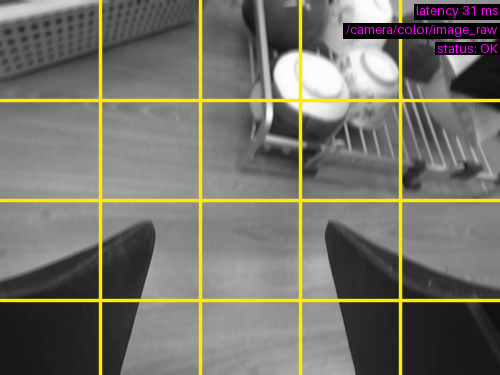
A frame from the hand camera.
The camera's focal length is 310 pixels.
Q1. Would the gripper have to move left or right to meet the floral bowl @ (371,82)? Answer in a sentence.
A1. Horizontally, the floral bowl @ (371,82) is offset from the gripper to the right.

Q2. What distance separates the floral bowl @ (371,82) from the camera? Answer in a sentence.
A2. Relative to the camera, the floral bowl @ (371,82) sits at a depth of 37.6 centimeters.

